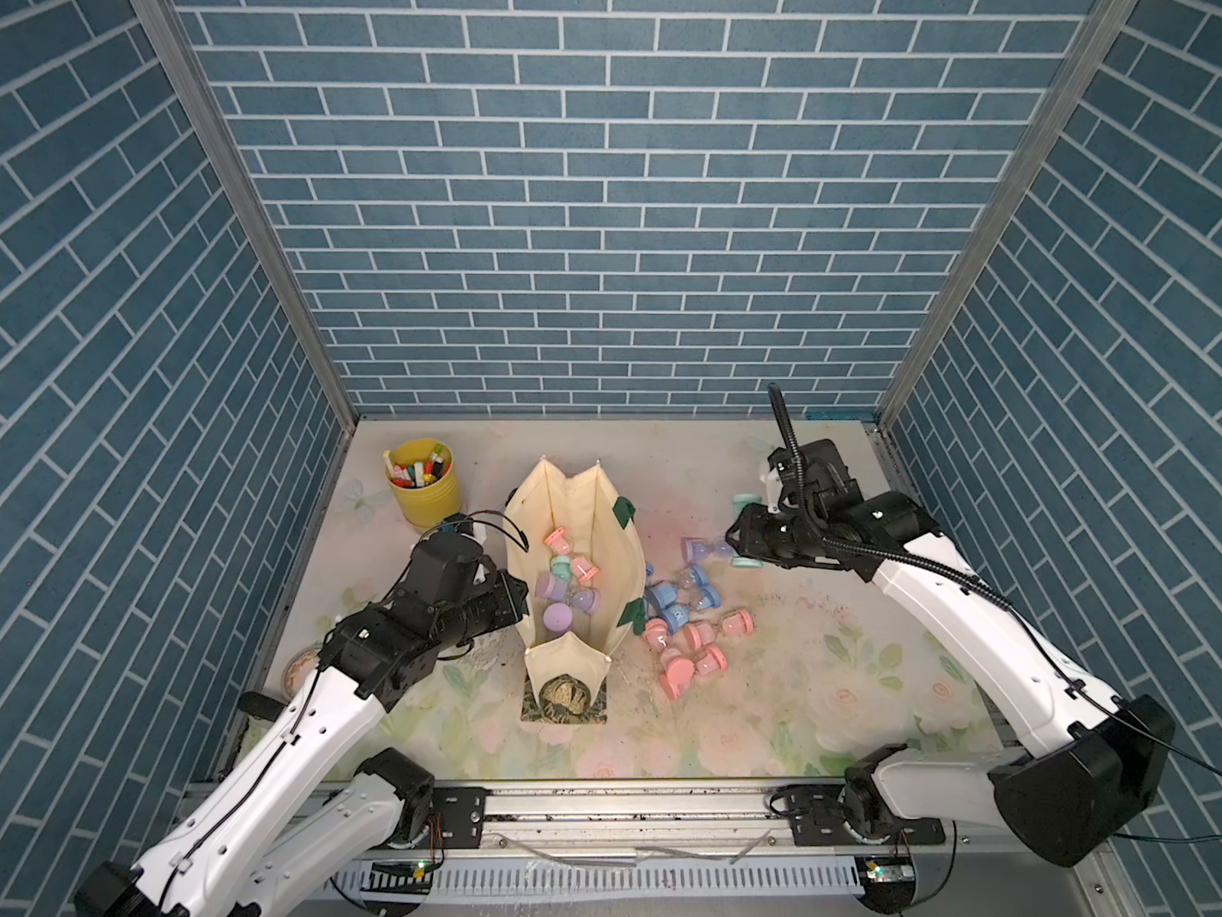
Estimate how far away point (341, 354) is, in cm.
112.9
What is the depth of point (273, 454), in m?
0.988
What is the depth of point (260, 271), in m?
0.953
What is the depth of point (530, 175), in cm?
87.7
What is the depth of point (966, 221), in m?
0.938
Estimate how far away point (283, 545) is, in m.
1.025
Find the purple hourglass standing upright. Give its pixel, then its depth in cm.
(557, 617), 83.1 cm
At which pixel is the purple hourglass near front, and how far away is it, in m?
(586, 598), 0.914 m
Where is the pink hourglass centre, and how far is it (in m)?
(584, 571), 0.936 m
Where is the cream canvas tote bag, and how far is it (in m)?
(578, 552), 1.003 m
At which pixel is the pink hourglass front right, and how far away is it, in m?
(741, 620), 0.902 m
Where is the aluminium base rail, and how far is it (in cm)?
(552, 848), 73.6 cm
